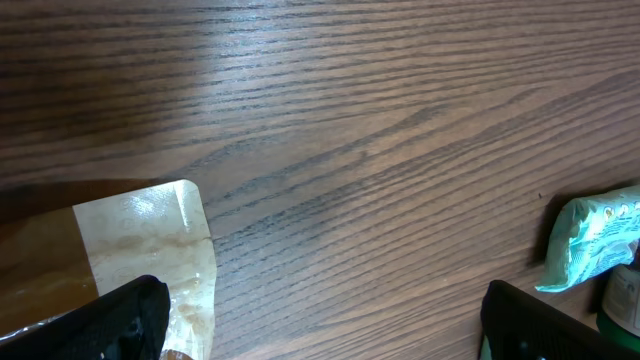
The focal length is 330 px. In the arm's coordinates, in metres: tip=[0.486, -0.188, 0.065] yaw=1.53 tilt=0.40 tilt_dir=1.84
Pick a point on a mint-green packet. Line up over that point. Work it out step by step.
Mint-green packet: at (596, 228)
Spot straight below the gripper: (265, 206)
Gap right in the image ≈ 0.228 m
Gap up in the image ≈ -0.041 m
Image right, in the arm's axes = (cos(yaw), sin(yaw)) = (cos(1.53), sin(1.53)) = (0.041, 0.999)
Image up, in the arm's axes = (-sin(yaw), cos(yaw)) = (-0.999, 0.041)
Move = gap right × image right + gap up × image up = 0.228 × (0.041, 0.999) + (-0.041) × (-0.999, 0.041) = (0.050, 0.226) m
Target = tip + move = (0.486, -0.188) + (0.050, 0.226) = (0.536, 0.038) m
Length of the move = √(0.050² + 0.226²) = 0.231 m
Already lined up (within 0.02 m)? 0.231 ≥ 0.02, so no
